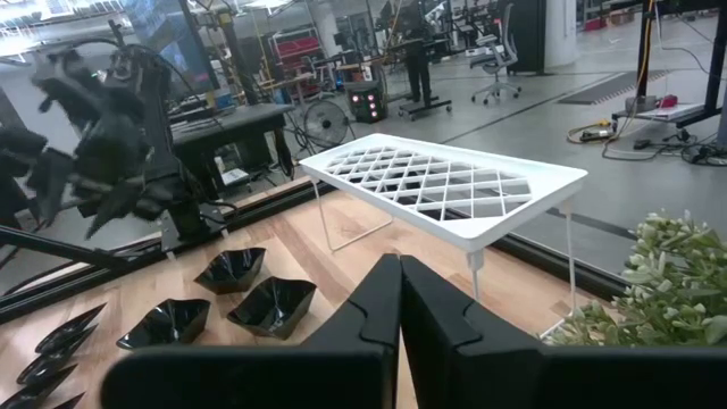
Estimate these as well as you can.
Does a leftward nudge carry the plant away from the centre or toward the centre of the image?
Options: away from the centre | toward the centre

toward the centre

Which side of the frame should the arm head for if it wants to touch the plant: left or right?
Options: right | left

right

